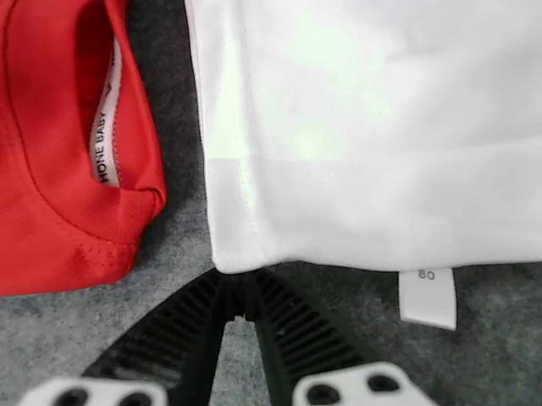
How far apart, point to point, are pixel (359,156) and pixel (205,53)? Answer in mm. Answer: 65 mm
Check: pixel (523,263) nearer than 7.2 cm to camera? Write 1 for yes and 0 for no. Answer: 0
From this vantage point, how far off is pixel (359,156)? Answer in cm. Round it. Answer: 12 cm
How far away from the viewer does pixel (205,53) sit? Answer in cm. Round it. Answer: 14 cm
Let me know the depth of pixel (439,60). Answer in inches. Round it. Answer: 5 in
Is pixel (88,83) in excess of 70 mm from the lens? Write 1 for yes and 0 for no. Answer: 1
